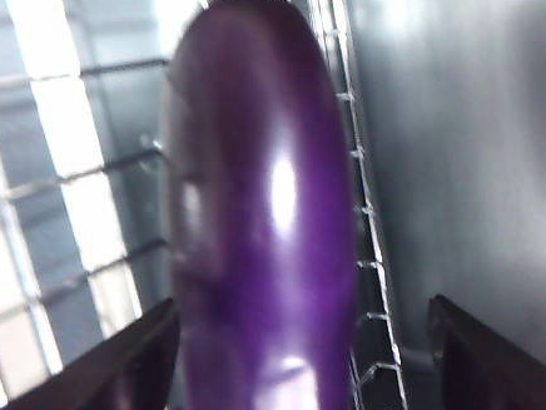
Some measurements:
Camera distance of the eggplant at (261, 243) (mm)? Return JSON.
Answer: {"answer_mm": 111}
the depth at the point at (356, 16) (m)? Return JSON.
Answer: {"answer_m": 0.275}
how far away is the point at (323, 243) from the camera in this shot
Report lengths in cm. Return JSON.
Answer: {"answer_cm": 11.2}
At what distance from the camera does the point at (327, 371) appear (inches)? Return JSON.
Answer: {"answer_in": 4.7}
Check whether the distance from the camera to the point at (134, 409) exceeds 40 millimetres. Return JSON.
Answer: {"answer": true}
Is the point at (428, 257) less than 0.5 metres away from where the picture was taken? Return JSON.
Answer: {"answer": true}
